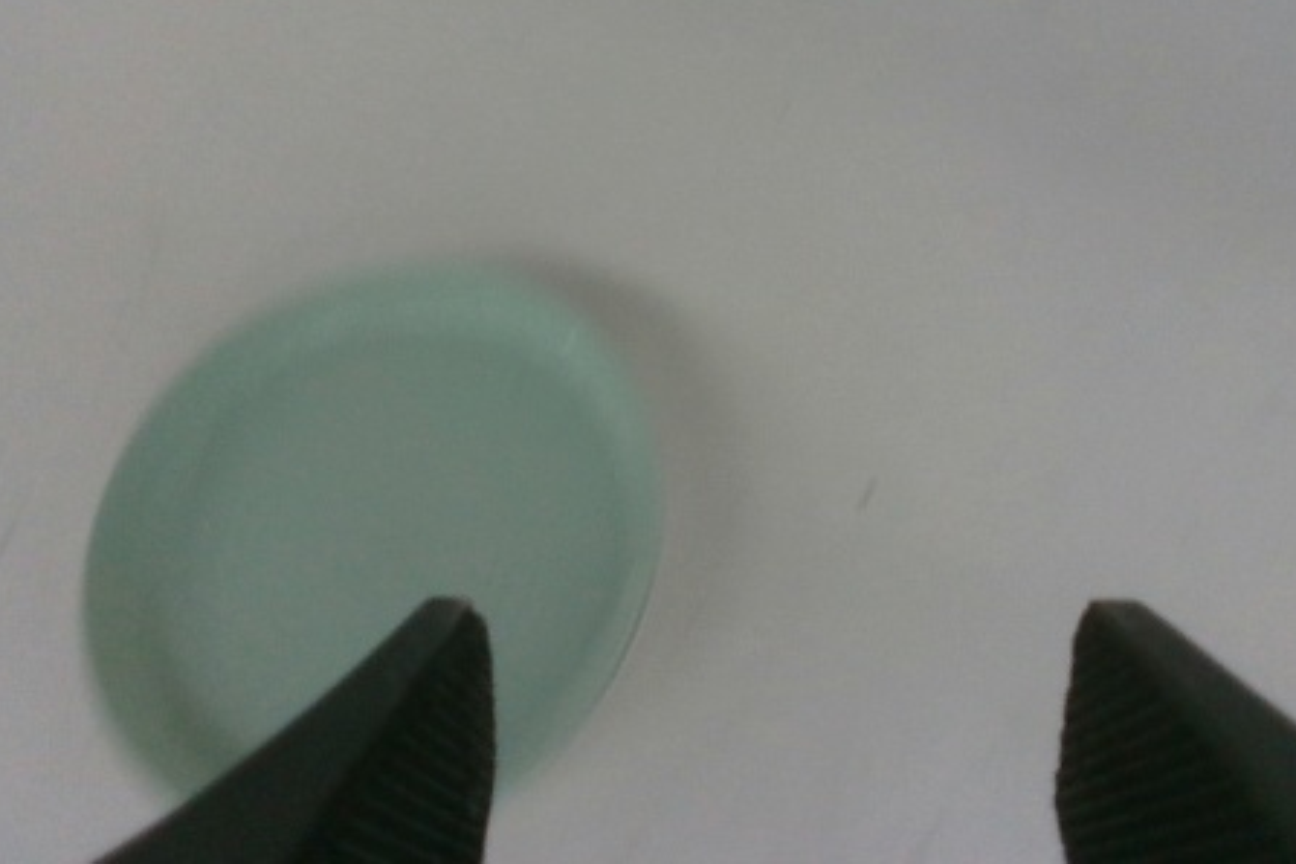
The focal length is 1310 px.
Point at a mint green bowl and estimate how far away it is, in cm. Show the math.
Pixel: (389, 456)
Edges: (93, 531), (658, 525)
Apparent span = √((658 − 93)² + (531 − 525)²) = 565 px
Real span ≈ 18.5 cm
Depth = focal length × real span / apparent span = 1310 × 18.5 / 565 = 42.9 cm
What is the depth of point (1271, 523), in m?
0.41
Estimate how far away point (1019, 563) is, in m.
0.41
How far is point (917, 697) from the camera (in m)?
0.40
